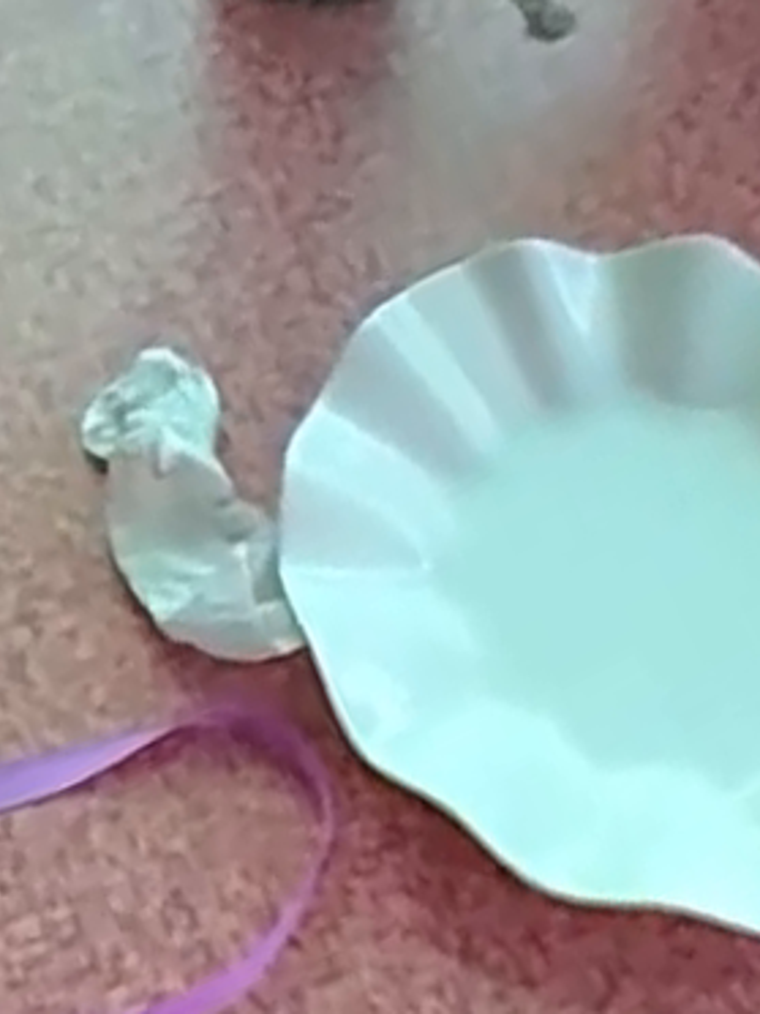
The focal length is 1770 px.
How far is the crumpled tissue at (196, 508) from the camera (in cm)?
42.2
